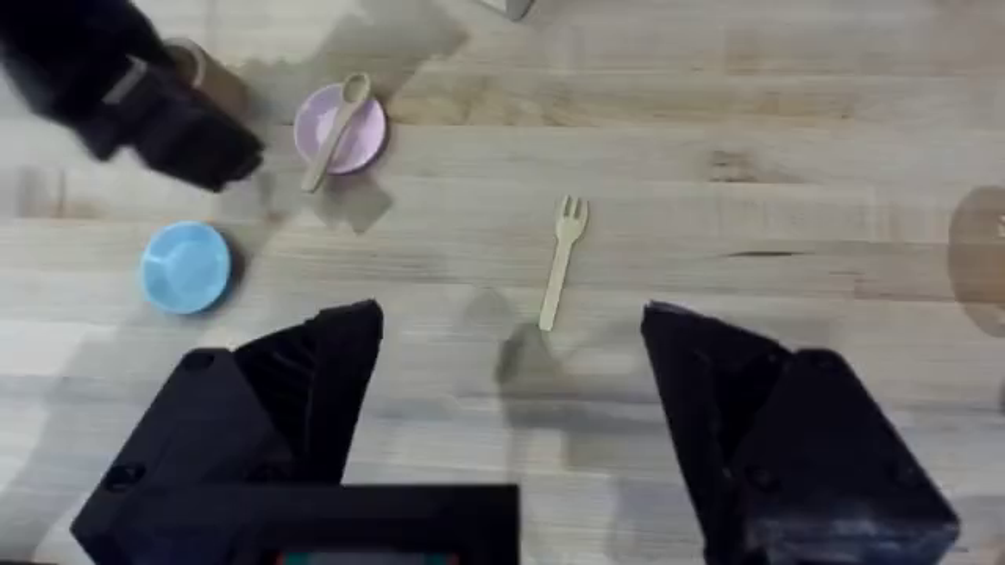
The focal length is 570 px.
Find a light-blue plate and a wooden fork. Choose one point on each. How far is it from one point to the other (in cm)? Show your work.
Light-blue plate: pixel (186, 267), depth ~ 48.7 cm
Wooden fork: pixel (561, 259), depth ~ 46.2 cm
Difference across the image ~ 31.6 cm
Depth difference = 48.7 - 46.2 = 2.5 cm
Straight-line distance = sqrt(difference across the image**2 + depth difference**2) = sqrt(31.6**2 + 2.5**2) = 31.7 cm
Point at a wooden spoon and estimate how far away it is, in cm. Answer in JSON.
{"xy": [333, 132], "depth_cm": 49.1}
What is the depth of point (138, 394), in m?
0.481
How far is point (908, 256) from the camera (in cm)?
44.4
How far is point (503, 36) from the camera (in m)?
0.496
